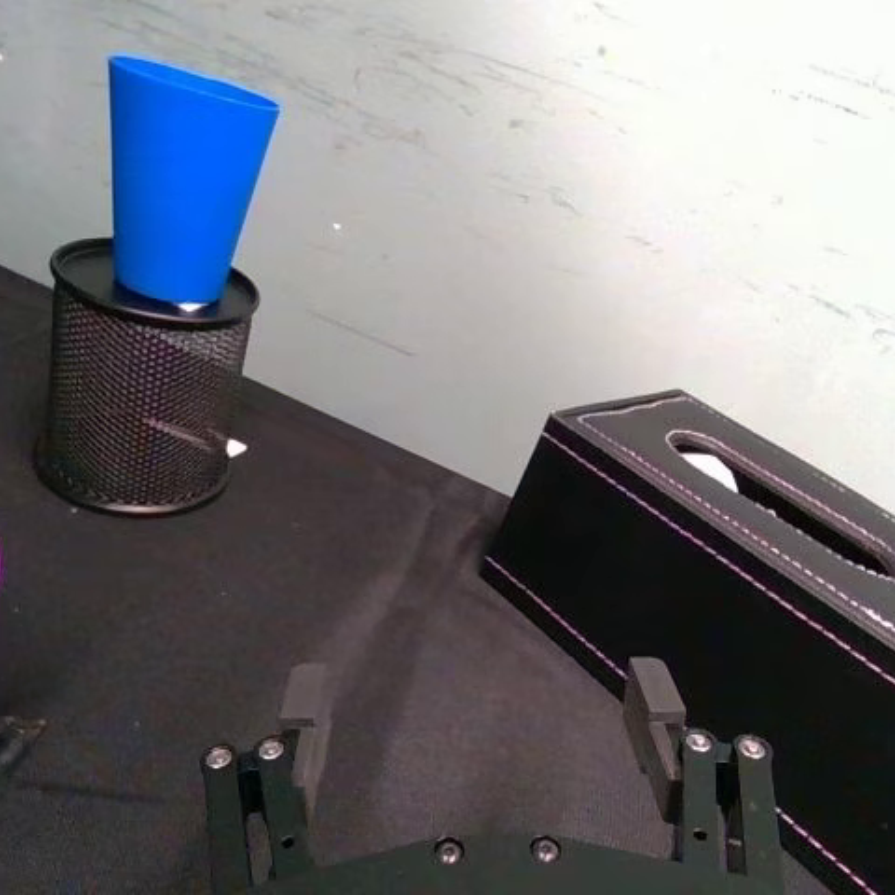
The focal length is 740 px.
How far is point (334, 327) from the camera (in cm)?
73.8
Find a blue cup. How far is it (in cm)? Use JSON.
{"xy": [191, 135], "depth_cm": 25.8}
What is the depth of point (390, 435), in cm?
76.3
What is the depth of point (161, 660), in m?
0.263
